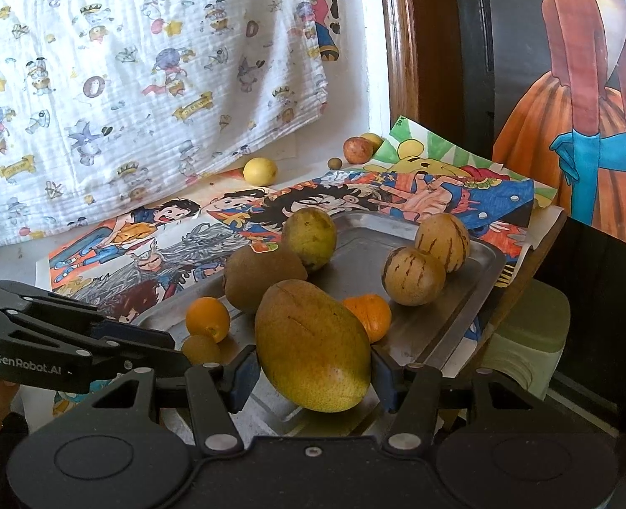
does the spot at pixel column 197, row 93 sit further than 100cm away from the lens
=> No
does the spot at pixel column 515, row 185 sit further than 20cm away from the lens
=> Yes
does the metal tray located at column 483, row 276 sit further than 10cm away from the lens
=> Yes
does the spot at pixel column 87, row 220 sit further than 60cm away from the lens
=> No
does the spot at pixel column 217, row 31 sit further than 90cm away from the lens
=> No
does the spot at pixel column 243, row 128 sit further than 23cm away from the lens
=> Yes
